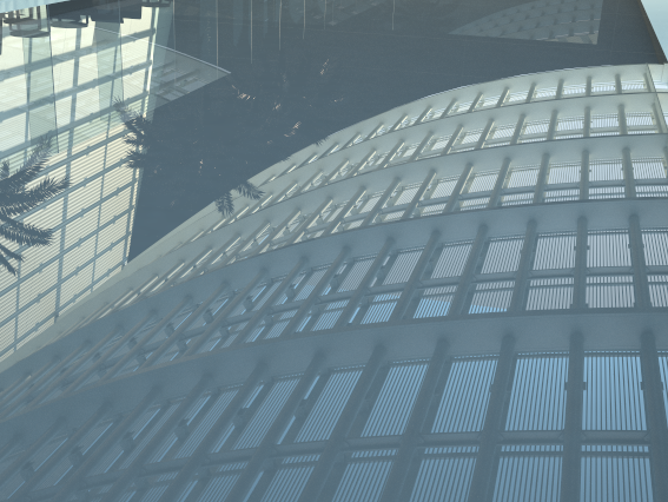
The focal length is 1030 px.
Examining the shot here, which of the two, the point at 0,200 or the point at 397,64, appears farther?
the point at 397,64

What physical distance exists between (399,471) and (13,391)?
144cm

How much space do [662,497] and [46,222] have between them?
3.64 m

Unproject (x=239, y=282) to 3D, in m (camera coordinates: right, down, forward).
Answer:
(-0.44, 0.15, 4.80)

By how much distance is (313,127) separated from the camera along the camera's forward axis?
813 cm

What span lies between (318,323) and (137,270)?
104 centimetres

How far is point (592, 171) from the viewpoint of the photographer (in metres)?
7.16

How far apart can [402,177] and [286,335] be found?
109 inches

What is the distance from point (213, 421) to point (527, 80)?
7965 mm

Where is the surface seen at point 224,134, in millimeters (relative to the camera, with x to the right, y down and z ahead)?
(-812, -845, 7760)

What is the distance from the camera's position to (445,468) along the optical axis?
3.25 meters

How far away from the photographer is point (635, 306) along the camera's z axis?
4713 millimetres

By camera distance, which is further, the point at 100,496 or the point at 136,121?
the point at 136,121

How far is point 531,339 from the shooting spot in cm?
429

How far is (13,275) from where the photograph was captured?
4.77 m

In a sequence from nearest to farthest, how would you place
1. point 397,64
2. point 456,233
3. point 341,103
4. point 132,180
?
point 456,233 → point 132,180 → point 341,103 → point 397,64

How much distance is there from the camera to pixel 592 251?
5.47m

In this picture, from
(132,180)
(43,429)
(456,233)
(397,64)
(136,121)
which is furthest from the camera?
(397,64)

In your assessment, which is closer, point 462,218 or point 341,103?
point 462,218

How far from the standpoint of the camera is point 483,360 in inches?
160

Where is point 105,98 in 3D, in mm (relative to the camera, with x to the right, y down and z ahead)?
(-1936, -1274, 8906)

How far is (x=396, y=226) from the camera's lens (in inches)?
226

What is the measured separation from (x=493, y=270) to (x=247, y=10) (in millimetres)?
11607
